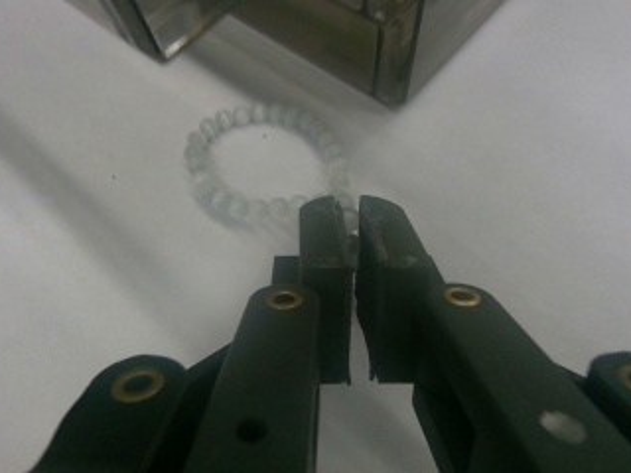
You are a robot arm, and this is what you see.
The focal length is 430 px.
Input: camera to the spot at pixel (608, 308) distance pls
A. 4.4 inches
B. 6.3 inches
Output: A
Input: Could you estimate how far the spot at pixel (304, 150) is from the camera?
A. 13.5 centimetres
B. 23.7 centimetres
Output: A
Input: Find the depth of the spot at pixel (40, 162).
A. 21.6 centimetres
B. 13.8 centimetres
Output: B
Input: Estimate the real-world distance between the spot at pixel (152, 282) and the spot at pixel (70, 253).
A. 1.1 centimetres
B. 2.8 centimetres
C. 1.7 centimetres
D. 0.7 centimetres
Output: B
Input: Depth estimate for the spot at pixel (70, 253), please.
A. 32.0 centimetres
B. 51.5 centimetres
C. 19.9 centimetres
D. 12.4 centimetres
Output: D
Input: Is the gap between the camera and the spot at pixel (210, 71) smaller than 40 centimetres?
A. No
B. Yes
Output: B
